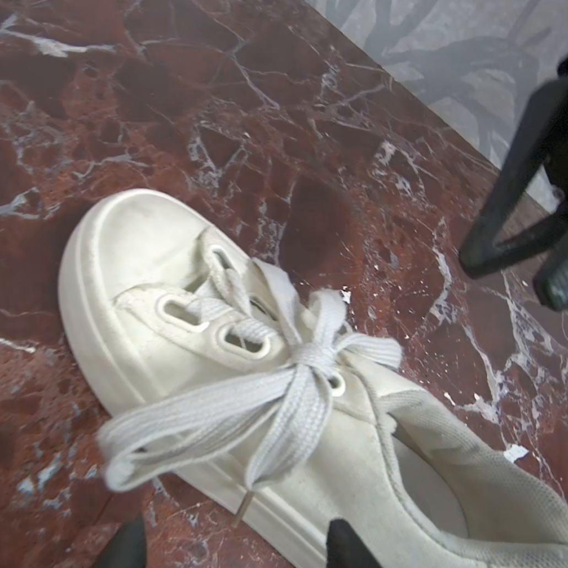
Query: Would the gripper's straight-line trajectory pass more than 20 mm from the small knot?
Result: yes
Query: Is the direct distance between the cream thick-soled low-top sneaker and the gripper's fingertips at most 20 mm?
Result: no
